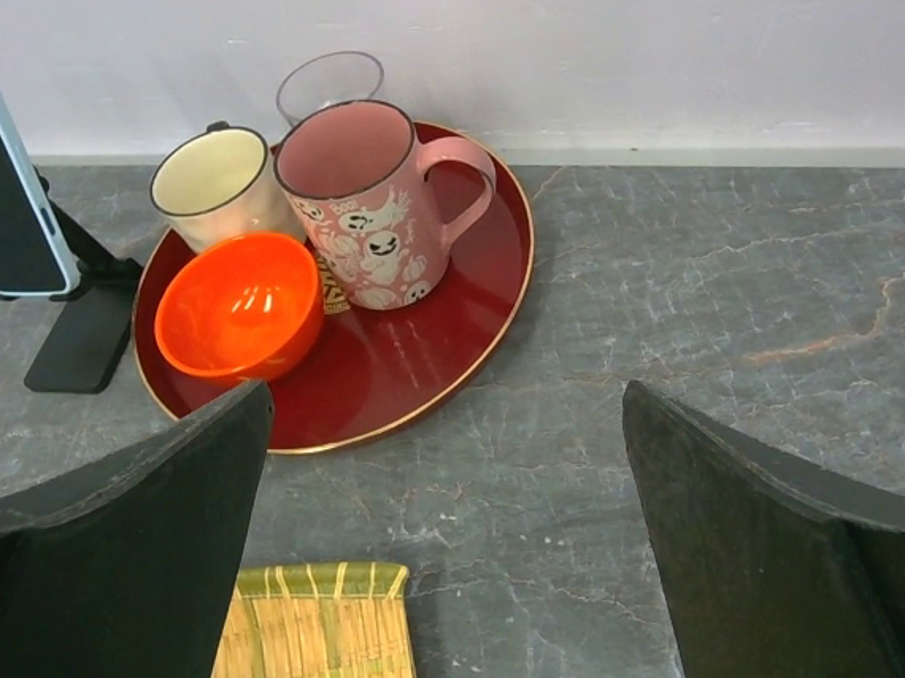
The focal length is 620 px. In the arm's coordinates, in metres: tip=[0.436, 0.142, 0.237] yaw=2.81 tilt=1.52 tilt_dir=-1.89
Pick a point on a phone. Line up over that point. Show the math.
Phone: at (3, 221)
Where the gripper would land: (529, 604)
Gap right in the picture ≈ -0.317 m
Gap up in the picture ≈ 0.219 m
Picture right, in the arm's axes = (cos(yaw), sin(yaw)) = (cos(2.81), sin(2.81)) = (-0.946, 0.326)
Picture up, in the arm's axes = (-sin(yaw), cos(yaw)) = (-0.326, -0.946)
Move = gap right * picture right + gap up * picture up = -0.317 * (-0.946, 0.326) + 0.219 * (-0.326, -0.946) = (0.228, -0.311) m
New position = tip + move = (0.436, 0.142) + (0.228, -0.311) = (0.664, -0.169) m
Distance to move = sqrt(0.228^2 + (-0.311)^2) = 0.386 m
Lined up before moving (within 0.02 m)? 0.386 >= 0.02, so no
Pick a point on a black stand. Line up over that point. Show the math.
Black stand: at (78, 358)
Where the gripper would land: (529, 604)
Gap right in the picture ≈ -0.329 m
Gap up in the picture ≈ 0.184 m
Picture right, in the arm's axes = (cos(yaw), sin(yaw)) = (cos(2.81), sin(2.81)) = (-0.946, 0.326)
Picture up, in the arm's axes = (-sin(yaw), cos(yaw)) = (-0.326, -0.946)
Move = gap right * picture right + gap up * picture up = -0.329 * (-0.946, 0.326) + 0.184 * (-0.326, -0.946) = (0.251, -0.281) m
New position = tip + move = (0.436, 0.142) + (0.251, -0.281) = (0.687, -0.139) m
Distance to move = sqrt(0.251^2 + (-0.281)^2) = 0.377 m
Lined up before moving (within 0.02 m)? 0.377 >= 0.02, so no
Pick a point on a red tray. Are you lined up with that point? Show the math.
Red tray: at (378, 369)
Where the gripper would land: (529, 604)
Gap right in the picture ≈ -0.088 m
Gap up in the picture ≈ 0.146 m
Picture right, in the arm's axes = (cos(yaw), sin(yaw)) = (cos(2.81), sin(2.81)) = (-0.946, 0.326)
Picture up, in the arm's axes = (-sin(yaw), cos(yaw)) = (-0.326, -0.946)
Move = gap right * picture right + gap up * picture up = -0.088 * (-0.946, 0.326) + 0.146 * (-0.326, -0.946) = (0.036, -0.167) m
New position = tip + move = (0.436, 0.142) + (0.036, -0.167) = (0.472, -0.025) m
Distance to move = sqrt(0.036^2 + (-0.167)^2) = 0.171 m
Lined up (within 0.02 m)? 0.171 >= 0.02, so no
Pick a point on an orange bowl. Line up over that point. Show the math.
Orange bowl: at (240, 313)
Where the gripper would land: (529, 604)
Gap right in the picture ≈ -0.181 m
Gap up in the picture ≈ 0.184 m
Picture right, in the arm's axes = (cos(yaw), sin(yaw)) = (cos(2.81), sin(2.81)) = (-0.946, 0.326)
Picture up, in the arm's axes = (-sin(yaw), cos(yaw)) = (-0.326, -0.946)
Move = gap right * picture right + gap up * picture up = -0.181 * (-0.946, 0.326) + 0.184 * (-0.326, -0.946) = (0.111, -0.233) m
New position = tip + move = (0.436, 0.142) + (0.111, -0.233) = (0.547, -0.091) m
Distance to move = sqrt(0.111^2 + (-0.233)^2) = 0.258 m
Lined up before moving (within 0.02 m)? 0.258 >= 0.02, so no
